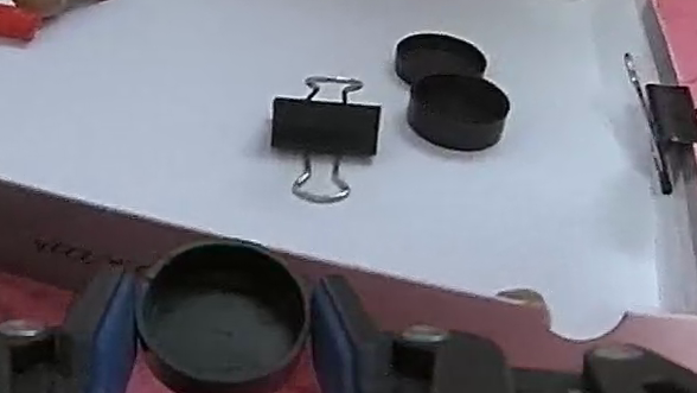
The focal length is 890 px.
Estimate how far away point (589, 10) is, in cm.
36.0
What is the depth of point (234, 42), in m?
0.332
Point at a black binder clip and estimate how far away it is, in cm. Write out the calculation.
Pixel: (314, 128)
Opposite edges: (270, 140), (377, 140)
Size in the image = 377 - 270 = 107 px
Actual size ≈ 3.3 cm
Distance from the camera = focal length * actual size / size in the image = 890 * 3.3 / 107 = 27.4 cm
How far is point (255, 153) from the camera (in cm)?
27.5
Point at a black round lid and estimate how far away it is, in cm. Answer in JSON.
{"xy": [222, 310], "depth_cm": 15.6}
